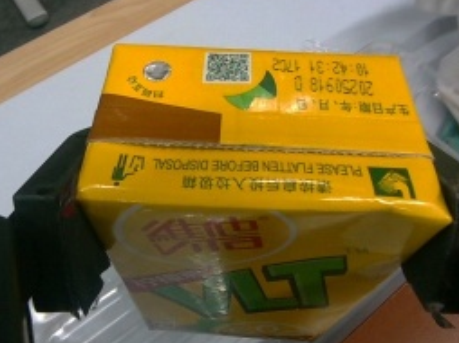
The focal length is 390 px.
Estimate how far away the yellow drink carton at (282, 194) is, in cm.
7.1
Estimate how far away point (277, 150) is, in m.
0.08
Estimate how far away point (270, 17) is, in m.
0.36
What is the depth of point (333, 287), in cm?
9.9
